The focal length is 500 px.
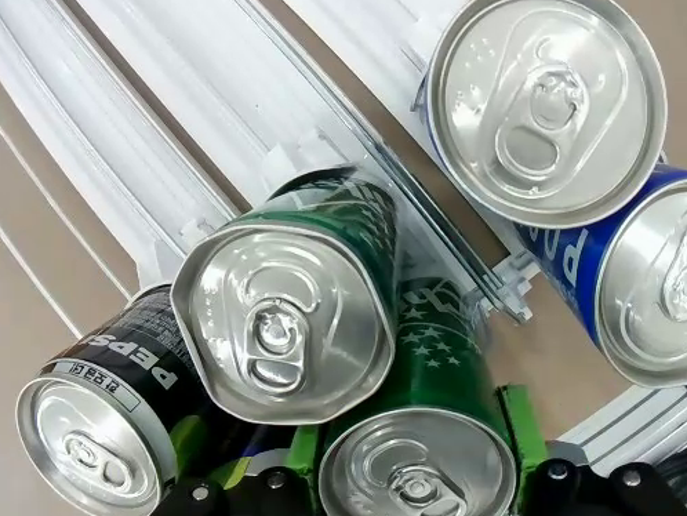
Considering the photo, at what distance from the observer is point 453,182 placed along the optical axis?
9.17 inches

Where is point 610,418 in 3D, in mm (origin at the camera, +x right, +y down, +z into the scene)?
(254, 151, 410)

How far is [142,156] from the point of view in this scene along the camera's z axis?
0.816 ft

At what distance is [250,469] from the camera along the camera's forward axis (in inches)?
4.30

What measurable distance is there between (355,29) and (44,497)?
43.6 cm

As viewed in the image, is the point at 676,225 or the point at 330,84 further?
the point at 330,84

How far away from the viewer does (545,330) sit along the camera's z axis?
249mm

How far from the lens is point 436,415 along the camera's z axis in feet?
0.355

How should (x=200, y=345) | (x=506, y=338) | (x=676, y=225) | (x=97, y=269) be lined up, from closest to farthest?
(x=676, y=225)
(x=200, y=345)
(x=506, y=338)
(x=97, y=269)

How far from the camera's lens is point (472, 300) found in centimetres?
24.3

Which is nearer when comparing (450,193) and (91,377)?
(91,377)

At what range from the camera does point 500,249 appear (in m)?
0.238

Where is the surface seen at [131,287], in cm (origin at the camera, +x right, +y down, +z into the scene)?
(-12.6, 1.7, 27.8)

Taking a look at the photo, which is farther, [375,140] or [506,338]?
[506,338]

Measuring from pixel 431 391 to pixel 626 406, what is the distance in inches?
15.66

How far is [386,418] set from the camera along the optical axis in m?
0.108

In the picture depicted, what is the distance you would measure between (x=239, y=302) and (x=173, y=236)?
163 mm

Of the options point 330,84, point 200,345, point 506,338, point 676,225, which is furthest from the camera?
point 506,338

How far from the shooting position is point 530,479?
0.329 feet

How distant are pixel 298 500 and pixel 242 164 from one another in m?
0.180

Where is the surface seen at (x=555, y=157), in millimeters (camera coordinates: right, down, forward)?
(43, -21, 94)
